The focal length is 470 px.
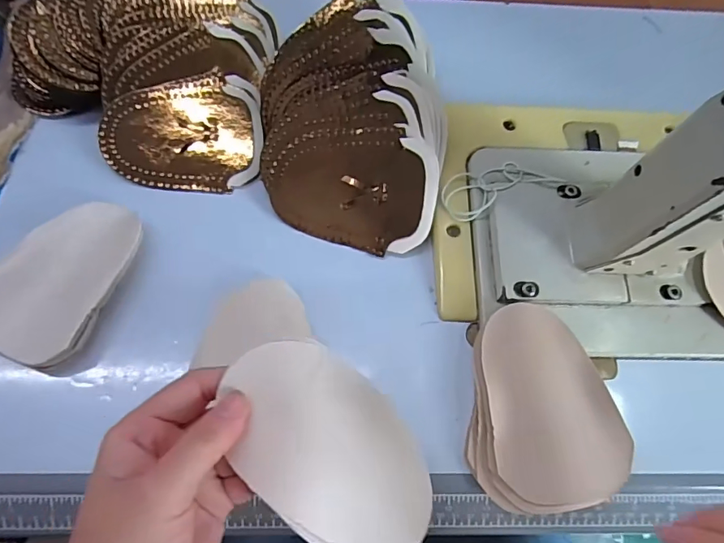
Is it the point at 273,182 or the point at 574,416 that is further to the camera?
the point at 273,182

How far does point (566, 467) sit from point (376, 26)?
1.167ft

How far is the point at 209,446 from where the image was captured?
0.201 metres

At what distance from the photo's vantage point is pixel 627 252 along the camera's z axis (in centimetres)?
32.1

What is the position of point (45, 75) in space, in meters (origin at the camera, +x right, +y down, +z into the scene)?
(-0.258, -0.160, 0.389)

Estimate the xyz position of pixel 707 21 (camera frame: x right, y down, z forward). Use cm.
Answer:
(36.0, -26.0, 50.0)

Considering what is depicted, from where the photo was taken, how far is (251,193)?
40.0cm

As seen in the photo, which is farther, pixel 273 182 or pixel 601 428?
pixel 273 182

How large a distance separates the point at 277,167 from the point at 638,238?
0.267m

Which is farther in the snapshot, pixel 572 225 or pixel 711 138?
pixel 572 225

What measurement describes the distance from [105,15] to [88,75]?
5.1 cm

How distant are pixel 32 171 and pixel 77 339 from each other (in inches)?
6.75

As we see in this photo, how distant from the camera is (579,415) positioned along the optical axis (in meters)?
0.313

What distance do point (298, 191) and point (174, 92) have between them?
0.464ft

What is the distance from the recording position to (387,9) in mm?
407

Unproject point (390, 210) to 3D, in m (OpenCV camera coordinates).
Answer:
(0.022, -0.048, 0.376)

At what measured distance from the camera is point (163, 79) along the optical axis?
0.407 m

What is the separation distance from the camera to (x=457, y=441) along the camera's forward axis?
0.315 metres

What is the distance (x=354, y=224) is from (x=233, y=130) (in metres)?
0.138

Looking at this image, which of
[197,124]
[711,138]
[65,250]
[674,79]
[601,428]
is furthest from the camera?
[674,79]

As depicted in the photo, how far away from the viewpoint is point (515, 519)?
1.028ft

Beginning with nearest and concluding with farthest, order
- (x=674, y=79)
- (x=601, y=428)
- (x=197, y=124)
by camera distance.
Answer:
(x=601, y=428)
(x=197, y=124)
(x=674, y=79)

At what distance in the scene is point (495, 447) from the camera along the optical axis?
0.305 meters
